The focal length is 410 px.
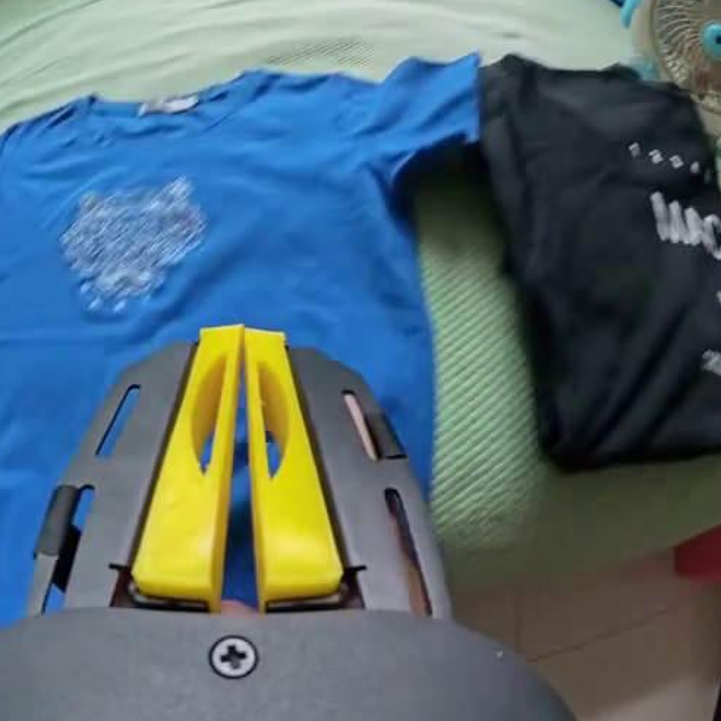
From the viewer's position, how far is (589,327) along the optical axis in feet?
0.720

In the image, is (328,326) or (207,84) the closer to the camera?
(328,326)

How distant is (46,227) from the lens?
26.8 centimetres

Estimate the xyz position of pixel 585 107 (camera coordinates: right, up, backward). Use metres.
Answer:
(0.197, 0.196, -0.280)

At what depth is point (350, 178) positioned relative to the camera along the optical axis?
297mm

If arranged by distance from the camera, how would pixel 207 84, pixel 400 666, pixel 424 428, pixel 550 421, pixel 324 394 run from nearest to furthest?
pixel 400 666 < pixel 324 394 < pixel 550 421 < pixel 424 428 < pixel 207 84

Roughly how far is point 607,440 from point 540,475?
0.052 metres

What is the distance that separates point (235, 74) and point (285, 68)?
54 mm

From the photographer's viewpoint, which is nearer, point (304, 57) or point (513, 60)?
point (513, 60)

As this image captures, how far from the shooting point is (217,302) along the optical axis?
10.28 inches

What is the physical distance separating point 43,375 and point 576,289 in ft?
1.140

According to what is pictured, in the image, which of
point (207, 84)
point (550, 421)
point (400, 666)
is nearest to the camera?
point (400, 666)

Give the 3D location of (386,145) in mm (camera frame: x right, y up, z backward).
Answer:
(27, 167, -302)

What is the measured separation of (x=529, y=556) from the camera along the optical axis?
24.1cm

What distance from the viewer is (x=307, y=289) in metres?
0.268

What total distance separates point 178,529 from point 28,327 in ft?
0.928

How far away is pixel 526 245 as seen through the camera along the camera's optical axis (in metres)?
0.234

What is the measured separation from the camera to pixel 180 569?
0.187 feet

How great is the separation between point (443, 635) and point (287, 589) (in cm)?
2.5

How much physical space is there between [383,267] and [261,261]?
8.4 centimetres

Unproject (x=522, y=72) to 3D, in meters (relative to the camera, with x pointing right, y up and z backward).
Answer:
(0.138, 0.212, -0.264)

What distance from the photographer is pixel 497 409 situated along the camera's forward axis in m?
0.253

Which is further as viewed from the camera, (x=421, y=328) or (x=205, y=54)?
(x=205, y=54)
